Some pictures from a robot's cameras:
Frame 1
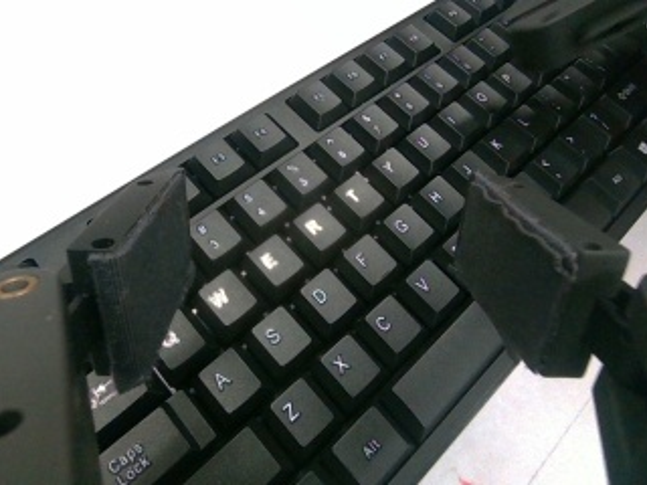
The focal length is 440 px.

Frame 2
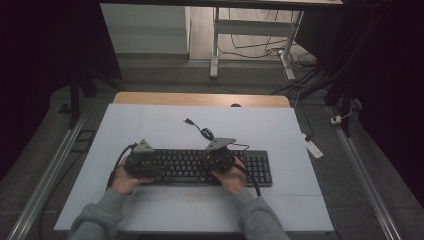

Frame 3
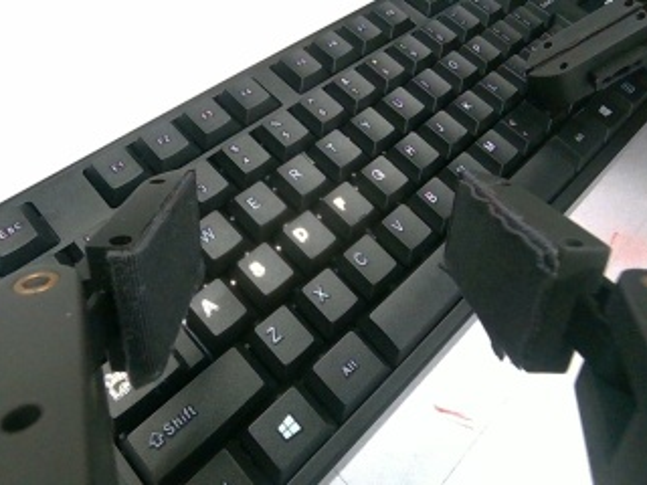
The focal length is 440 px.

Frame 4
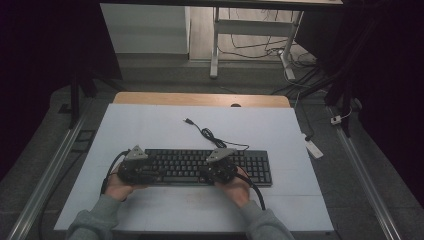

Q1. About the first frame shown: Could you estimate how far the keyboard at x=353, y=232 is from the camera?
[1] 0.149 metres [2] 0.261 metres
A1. [1]

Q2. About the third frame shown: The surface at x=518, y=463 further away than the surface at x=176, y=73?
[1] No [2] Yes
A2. [1]

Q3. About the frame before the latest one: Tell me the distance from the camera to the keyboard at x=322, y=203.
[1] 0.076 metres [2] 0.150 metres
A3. [2]

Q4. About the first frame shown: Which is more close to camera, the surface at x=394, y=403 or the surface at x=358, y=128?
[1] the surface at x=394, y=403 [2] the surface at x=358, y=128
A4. [1]

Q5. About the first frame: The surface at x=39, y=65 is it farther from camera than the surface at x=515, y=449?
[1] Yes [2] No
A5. [1]

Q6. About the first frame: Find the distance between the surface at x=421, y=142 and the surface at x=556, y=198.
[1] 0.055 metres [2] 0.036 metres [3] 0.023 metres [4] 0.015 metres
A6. [1]

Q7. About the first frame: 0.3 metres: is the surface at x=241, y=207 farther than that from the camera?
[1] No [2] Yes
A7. [1]

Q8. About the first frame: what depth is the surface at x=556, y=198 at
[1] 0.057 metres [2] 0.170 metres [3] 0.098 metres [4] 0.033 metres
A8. [2]

